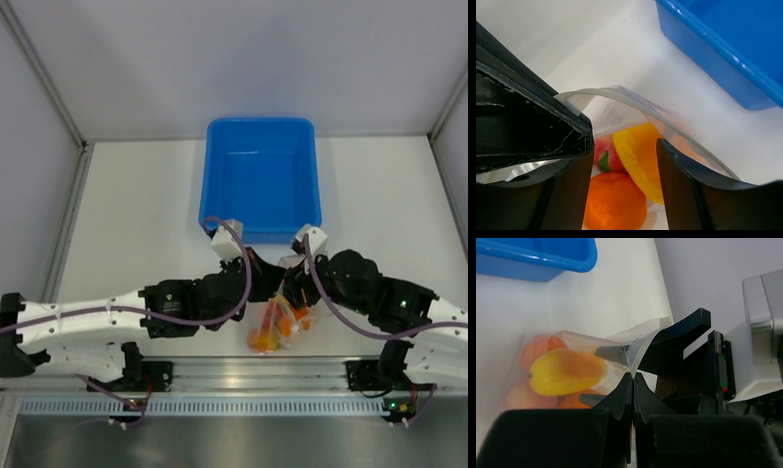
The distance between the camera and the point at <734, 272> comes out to 56 cm.
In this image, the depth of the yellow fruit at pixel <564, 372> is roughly 25 cm.
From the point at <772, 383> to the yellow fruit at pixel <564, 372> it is 23 cm.
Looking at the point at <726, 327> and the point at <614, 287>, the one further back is the point at <726, 327>.
